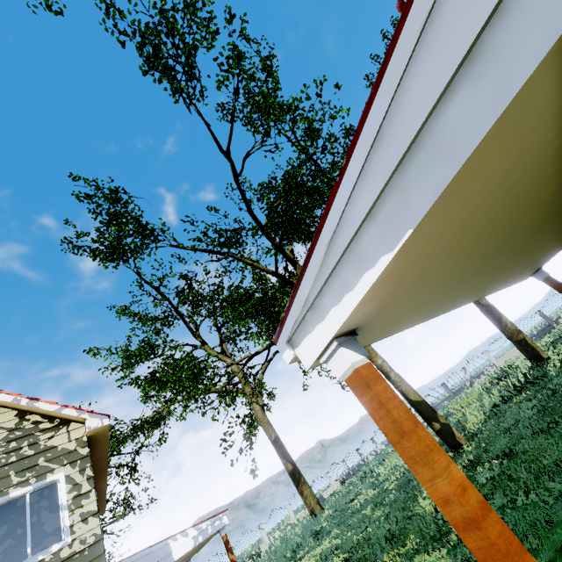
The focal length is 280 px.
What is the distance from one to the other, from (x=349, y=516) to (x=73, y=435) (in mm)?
15494

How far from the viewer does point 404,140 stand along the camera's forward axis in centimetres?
112

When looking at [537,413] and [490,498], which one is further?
[537,413]

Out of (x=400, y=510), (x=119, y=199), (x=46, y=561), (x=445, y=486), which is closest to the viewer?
(x=445, y=486)

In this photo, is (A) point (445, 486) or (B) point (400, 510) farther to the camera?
(B) point (400, 510)

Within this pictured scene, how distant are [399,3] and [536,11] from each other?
4.64 m

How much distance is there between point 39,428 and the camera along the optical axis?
22.5 ft

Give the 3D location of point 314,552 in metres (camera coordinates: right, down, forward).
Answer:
(1.62, 13.00, 13.44)

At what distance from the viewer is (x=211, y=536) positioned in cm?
842

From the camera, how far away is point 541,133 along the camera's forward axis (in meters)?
1.16

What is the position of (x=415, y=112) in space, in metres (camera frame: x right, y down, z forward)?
(0.52, -0.65, 1.08)

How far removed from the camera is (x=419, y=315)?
2377 millimetres

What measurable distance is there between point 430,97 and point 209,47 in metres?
15.6

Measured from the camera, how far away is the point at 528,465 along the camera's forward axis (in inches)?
264

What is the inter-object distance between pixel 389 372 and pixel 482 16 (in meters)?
15.4

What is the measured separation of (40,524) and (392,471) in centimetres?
1869

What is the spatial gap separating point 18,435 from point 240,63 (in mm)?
13746

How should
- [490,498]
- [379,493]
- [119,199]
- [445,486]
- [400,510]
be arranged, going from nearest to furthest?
[445,486] < [490,498] < [400,510] < [119,199] < [379,493]

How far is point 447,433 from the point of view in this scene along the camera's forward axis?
12.3 meters

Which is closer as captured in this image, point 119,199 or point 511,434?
point 511,434

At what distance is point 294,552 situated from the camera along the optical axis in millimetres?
17016

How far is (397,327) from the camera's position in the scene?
2229 mm

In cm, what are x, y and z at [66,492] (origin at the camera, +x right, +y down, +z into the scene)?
(-475, 467, 621)
